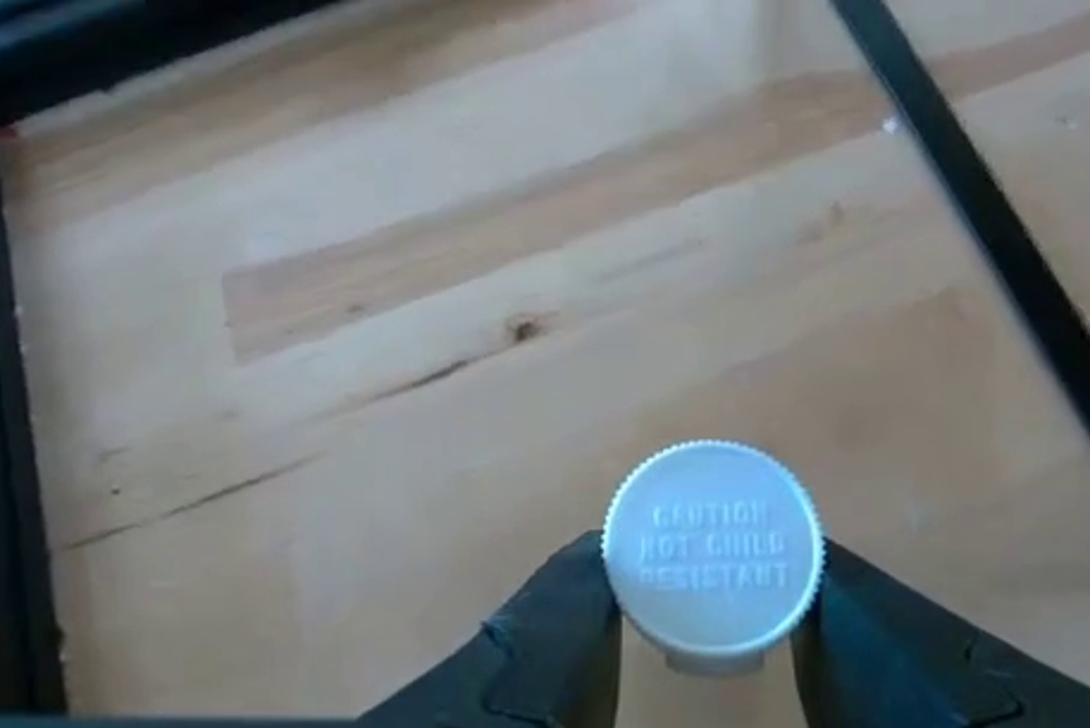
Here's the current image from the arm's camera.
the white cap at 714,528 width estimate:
0.026 metres.
